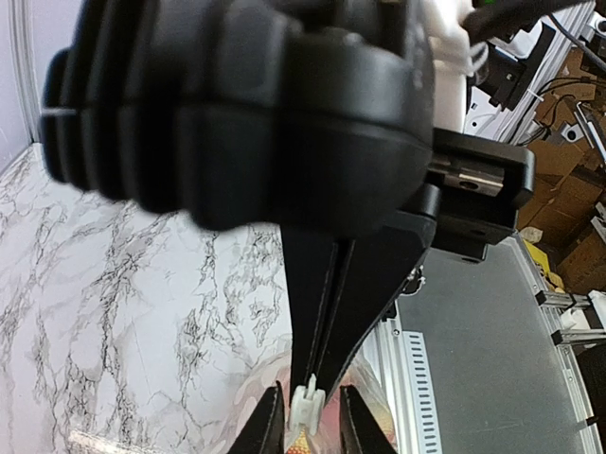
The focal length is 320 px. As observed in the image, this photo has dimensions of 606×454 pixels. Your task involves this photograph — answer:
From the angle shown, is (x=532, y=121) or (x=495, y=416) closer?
(x=495, y=416)

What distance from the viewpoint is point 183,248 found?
46.6cm

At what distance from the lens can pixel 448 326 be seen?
50.0 centimetres

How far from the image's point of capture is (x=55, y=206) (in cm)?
43.6

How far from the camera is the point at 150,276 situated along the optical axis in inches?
16.36

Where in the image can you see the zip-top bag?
(306,438)

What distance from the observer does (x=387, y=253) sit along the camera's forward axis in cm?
8.6

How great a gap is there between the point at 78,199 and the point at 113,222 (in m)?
0.10

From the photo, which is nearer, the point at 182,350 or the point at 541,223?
the point at 182,350

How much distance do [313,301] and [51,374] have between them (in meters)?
0.39

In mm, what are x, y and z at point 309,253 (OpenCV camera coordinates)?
(0, 6, 94)

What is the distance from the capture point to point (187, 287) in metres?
0.42

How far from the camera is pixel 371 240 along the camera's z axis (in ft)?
0.28

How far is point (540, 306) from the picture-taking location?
23.96 inches

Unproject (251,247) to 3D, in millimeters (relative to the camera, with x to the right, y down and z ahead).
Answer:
(-92, 22, 506)

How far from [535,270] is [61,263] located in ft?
3.38

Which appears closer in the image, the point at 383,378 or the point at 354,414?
the point at 354,414

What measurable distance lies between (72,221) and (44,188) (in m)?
0.12
